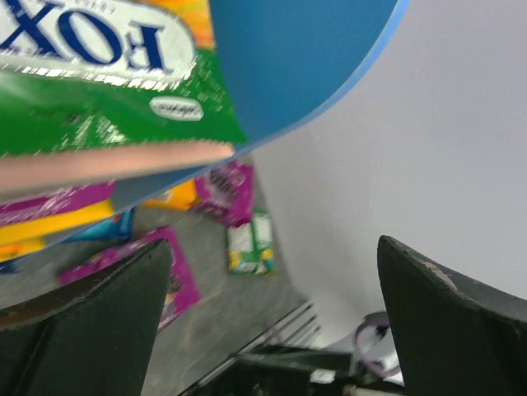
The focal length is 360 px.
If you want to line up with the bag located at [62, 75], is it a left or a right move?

My answer: left.

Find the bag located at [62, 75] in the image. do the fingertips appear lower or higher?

In the image, the fingertips appear lower than the bag located at [62, 75].

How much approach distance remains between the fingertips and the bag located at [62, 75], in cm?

2.5 cm.

